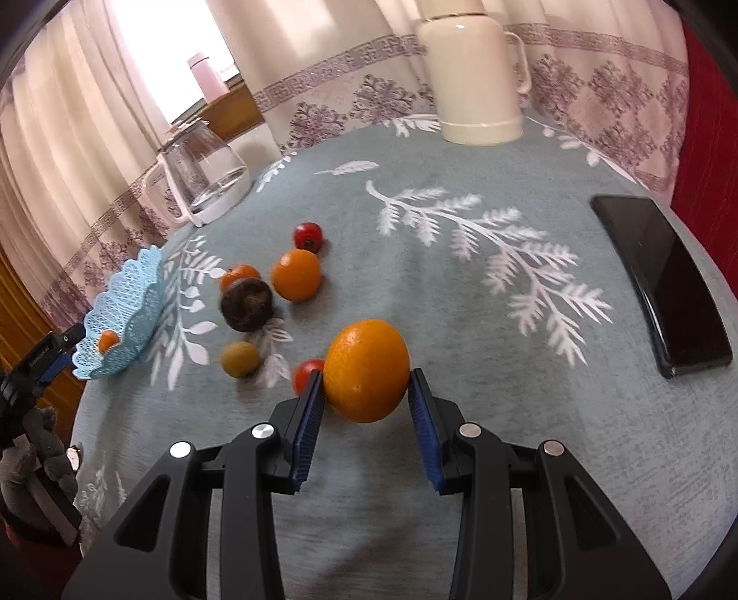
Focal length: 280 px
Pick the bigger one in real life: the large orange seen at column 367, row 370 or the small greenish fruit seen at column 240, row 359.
large orange

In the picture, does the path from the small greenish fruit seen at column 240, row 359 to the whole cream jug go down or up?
up

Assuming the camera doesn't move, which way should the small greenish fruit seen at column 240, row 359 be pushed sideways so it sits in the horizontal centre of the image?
right

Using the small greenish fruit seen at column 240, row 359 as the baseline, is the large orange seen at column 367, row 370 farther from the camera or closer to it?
closer

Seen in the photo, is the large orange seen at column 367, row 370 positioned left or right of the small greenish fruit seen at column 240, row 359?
right

